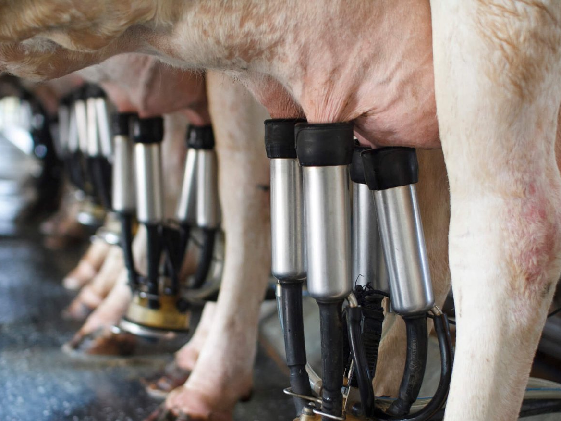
(1) How far away from the viewer does point x=252, y=169 sit?
Solution: 57 inches
(2) Seen from the camera, which is farther off, the black rubber hose at x=294, y=340 or point x=205, y=182?
Solution: Point x=205, y=182
(3) Please estimate how far the black rubber hose at x=294, y=340 lies from point x=315, y=98.
Solution: 9 inches
(4) What's the depth of point x=315, y=98 in this frame?
Solution: 41 inches
(5) How far is point x=156, y=12 from me, looking through this camera?
Solution: 39 inches
(6) how far point x=252, y=169 from point x=156, y=12
Solution: 18 inches
